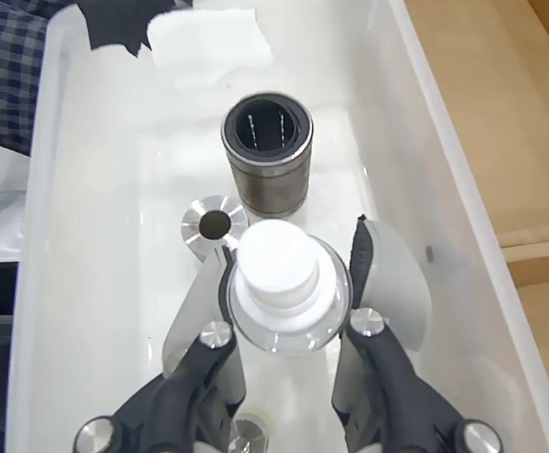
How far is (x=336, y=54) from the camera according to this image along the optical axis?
0.226 metres

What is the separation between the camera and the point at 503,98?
0.268 m

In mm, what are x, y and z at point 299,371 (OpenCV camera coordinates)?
(14, 90, 201)

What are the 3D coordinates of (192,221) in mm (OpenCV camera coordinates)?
(-46, -2, 190)

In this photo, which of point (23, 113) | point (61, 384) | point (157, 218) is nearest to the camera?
point (61, 384)

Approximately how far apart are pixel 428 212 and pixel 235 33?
0.152 metres

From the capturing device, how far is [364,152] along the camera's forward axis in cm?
25.0

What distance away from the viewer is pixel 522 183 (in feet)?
0.777

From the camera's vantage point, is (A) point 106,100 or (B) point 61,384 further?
(A) point 106,100

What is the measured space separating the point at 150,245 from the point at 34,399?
0.389 ft

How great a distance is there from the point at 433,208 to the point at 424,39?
0.725 ft

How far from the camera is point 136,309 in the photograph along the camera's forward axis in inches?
8.66

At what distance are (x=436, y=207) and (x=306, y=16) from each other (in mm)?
136

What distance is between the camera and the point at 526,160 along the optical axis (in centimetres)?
24.4

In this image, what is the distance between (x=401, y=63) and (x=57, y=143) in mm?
186

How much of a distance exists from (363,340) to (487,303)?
7.6 cm

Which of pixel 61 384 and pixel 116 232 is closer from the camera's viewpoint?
pixel 61 384

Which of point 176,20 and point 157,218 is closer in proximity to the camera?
point 176,20

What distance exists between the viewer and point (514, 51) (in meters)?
0.288

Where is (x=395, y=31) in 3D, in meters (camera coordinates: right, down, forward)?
(0.065, -0.107, 0.181)

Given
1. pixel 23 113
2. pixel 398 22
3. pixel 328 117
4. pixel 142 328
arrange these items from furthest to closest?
1. pixel 23 113
2. pixel 328 117
3. pixel 142 328
4. pixel 398 22

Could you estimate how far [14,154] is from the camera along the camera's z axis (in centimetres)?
95.9

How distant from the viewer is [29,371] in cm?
13.5
